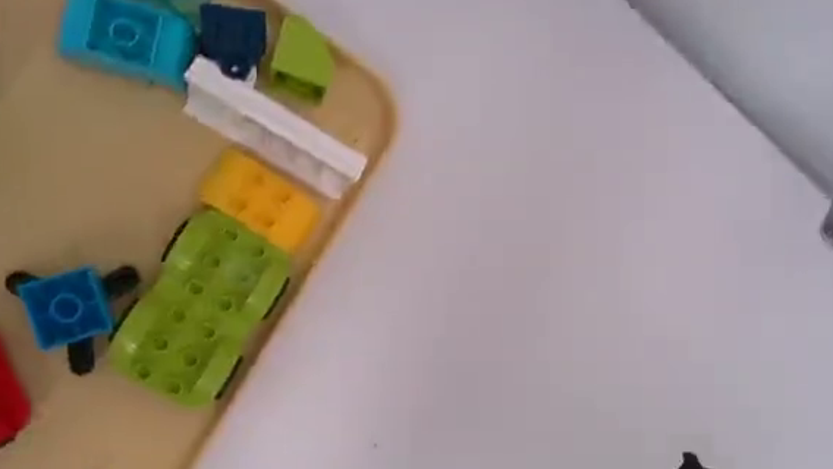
### what length is the yellow brick @ (258, 198)
Give it in cm. Leave out the unit.
6.4

### Is the yellow brick @ (258, 198) small enough across to fit a 1.9 cm opening?
Nope

